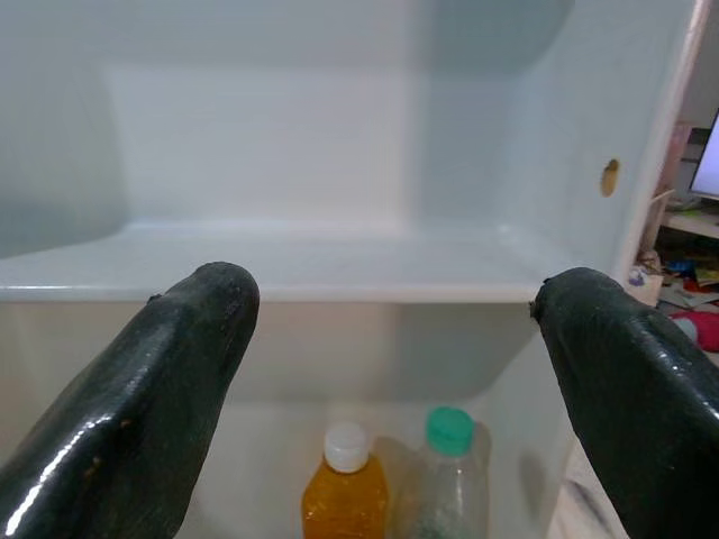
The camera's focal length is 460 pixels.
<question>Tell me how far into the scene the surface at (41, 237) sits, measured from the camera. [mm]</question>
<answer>229 mm</answer>
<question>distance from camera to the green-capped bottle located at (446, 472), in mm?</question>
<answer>290 mm</answer>
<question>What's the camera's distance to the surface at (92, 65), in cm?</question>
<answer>20.6 cm</answer>
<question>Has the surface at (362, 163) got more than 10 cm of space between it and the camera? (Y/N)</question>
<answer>Y</answer>
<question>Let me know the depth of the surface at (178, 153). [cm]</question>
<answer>22.4 cm</answer>
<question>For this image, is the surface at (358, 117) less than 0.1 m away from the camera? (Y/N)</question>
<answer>N</answer>
